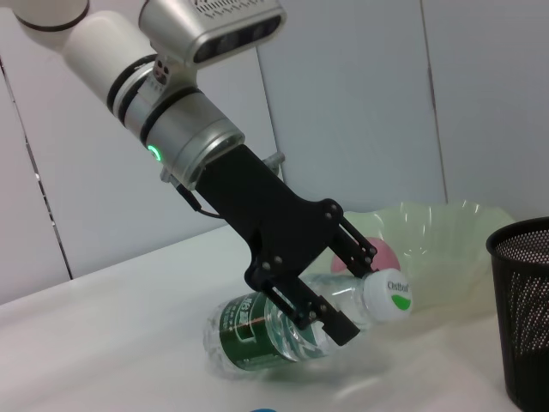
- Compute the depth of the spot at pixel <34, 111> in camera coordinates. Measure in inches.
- About 30.2 in from the camera.
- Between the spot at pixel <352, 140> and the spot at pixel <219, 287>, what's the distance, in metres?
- I get 0.313 m.
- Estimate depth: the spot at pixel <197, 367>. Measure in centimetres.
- The camera is 46.9 cm from the spot at pixel <197, 367>.
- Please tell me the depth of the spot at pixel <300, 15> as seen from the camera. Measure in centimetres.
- Estimated at 80.5 cm.
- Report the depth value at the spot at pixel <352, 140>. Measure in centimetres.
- About 79.7 cm from the camera.
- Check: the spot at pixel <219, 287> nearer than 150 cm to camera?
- Yes
